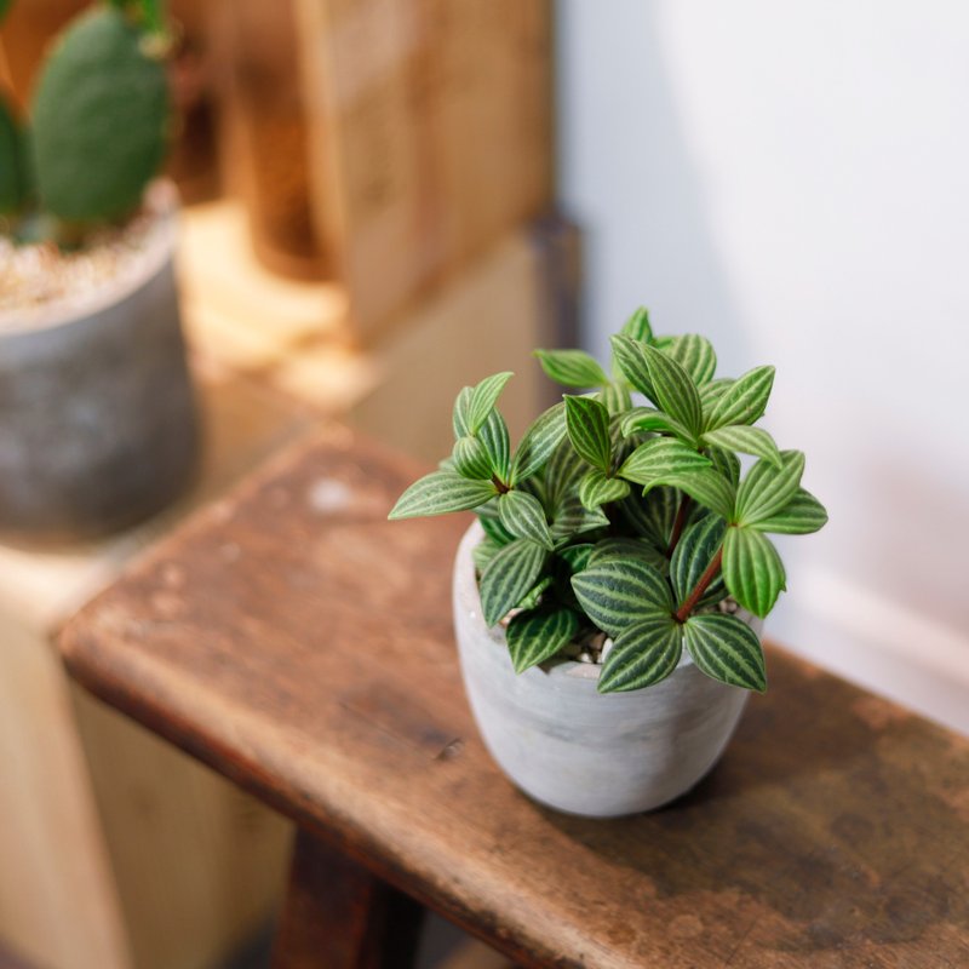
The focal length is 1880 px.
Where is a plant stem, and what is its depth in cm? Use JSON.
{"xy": [700, 586], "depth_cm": 66.3}
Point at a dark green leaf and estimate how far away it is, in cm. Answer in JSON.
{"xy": [441, 496], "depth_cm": 67.1}
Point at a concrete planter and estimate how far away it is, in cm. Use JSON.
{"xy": [586, 721], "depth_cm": 68.8}
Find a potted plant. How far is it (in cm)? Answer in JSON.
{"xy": [615, 567], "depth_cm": 66.1}
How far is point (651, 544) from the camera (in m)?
0.699
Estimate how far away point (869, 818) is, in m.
0.748
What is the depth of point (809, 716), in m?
0.793
